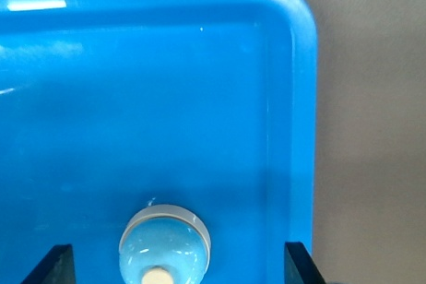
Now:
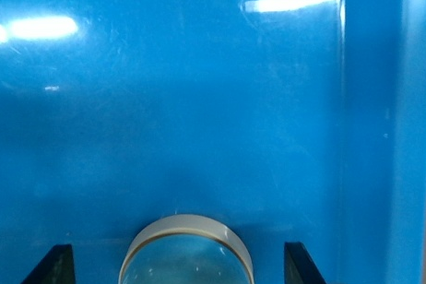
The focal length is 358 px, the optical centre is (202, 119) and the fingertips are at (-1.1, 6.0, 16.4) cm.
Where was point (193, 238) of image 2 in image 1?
[169, 220]
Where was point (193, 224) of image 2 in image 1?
[170, 211]
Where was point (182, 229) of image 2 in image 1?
[162, 214]
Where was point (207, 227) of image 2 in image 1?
[179, 213]
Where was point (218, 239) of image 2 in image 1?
[186, 221]
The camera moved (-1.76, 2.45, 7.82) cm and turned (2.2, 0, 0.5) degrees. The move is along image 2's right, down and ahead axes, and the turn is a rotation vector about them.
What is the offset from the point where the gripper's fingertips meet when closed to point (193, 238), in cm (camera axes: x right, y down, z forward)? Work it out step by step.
Match in image 1: (169, 220)
Lens distortion: small
Corrected for the turn = (169, 220) rotated by (-2.2, 0, -0.5) degrees = (170, 235)
Disparity in x = 170 - 193 = -23 px
Pixels from centre = 170 - 202 = -32 px
Depth = (focal length * move right - pixels from centre * move ahead) / disparity = (358 * (-1.76) - (-32) * 7.82) / (-23) = (-630.08 - (-250.24)) / (-23) = -379.84 / (-23) = 16.5 cm
Right of the camera = (x - centre x) * depth / focal length = (193 - 202) * 16.5 / 358 = -0.4 cm
Down from the camera = (y - centre y) * depth / focal length = (238 - 119) * 16.5 / 358 = 5.5 cm
From the fingertips = (right, down, depth) - fingertips = (-0.4, 5.5, 16.5) - (-1.1, 6.0, 16.4) = (0.7, -0.5, 0.1) cm
Between the fingers? yes
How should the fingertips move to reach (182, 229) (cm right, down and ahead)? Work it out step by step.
Match in image 1: (162, 214)
Lens distortion: small
Corrected for the turn = (162, 214) rotated by (-2.2, 0, -0.5) degrees = (162, 229)
Disparity in x = 162 - 182 = -20 px
Pixels from centre = 162 - 202 = -40 px
Depth = (focal length * move right - pixels from centre * move ahead) / disparity = (358 * (-1.76) - (-40) * 7.82) / (-20) = (-630.08 - (-312.8)) / (-20) = -317.28 / (-20) = 15.9 cm
Right of the camera = (x - centre x) * depth / focal length = (182 - 202) * 15.9 / 358 = -0.9 cm
Down from the camera = (y - centre y) * depth / focal length = (229 - 119) * 15.9 / 358 = 4.9 cm
From the fingertips = (right, down, depth) - fingertips = (-0.9, 4.9, 15.9) - (-1.1, 6.0, 16.4) = (0.2, -1.1, -0.5) cm
Between the fingers? maybe
